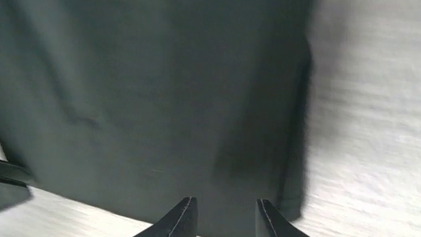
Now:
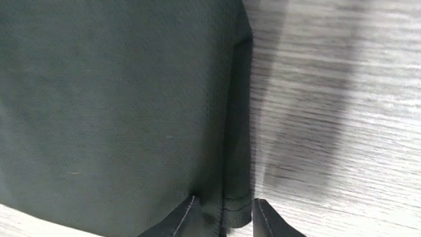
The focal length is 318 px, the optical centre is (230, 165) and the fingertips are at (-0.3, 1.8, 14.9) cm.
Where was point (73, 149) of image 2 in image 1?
[158, 151]
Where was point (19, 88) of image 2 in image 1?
[119, 102]
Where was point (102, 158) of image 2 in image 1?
[182, 157]
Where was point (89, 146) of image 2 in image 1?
[172, 148]
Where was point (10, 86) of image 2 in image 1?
[112, 100]
